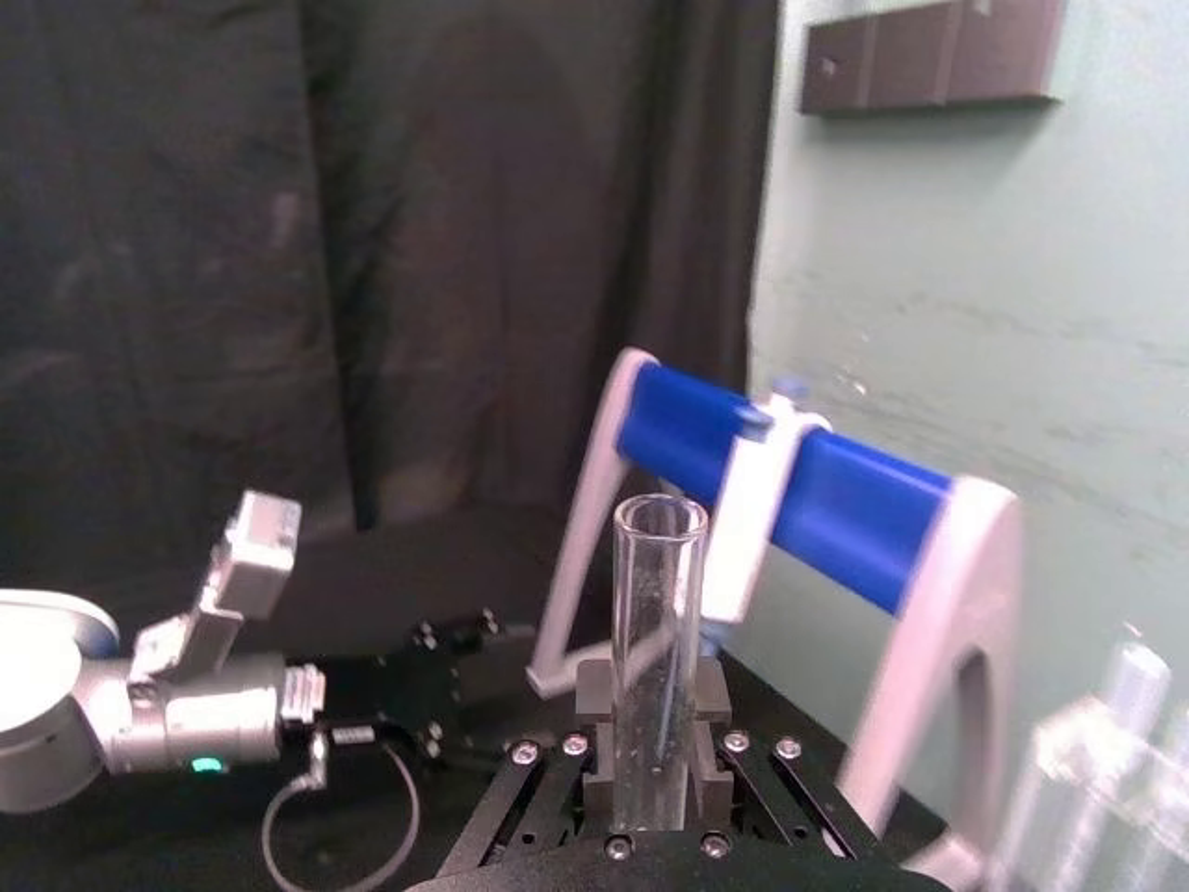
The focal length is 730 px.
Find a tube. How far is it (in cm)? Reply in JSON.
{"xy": [660, 614], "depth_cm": 12.8}
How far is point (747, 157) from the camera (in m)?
0.803
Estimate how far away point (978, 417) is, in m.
0.730
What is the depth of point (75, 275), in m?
0.622
